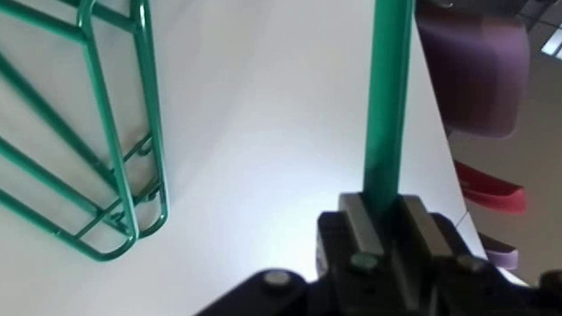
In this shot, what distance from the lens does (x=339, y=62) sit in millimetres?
674

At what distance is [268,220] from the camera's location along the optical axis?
2.491ft

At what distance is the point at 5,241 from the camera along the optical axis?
1.484 feet

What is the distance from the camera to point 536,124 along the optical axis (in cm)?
369.7

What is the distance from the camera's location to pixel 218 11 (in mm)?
493

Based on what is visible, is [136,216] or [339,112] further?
[339,112]

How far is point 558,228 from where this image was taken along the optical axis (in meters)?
3.425

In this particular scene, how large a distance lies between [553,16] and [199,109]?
3.877 meters

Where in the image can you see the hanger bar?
(395, 38)

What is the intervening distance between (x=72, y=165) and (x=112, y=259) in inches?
4.85

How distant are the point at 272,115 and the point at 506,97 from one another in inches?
29.29

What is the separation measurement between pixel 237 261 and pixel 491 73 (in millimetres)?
674

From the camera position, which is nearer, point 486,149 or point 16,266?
point 16,266

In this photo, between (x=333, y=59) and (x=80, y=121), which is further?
(x=333, y=59)

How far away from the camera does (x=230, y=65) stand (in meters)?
0.539

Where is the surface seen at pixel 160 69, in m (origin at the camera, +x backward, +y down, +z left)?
(-0.477, -0.070, 0.096)

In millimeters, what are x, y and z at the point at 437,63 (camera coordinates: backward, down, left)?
(-1192, -185, -304)

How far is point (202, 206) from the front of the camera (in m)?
0.630
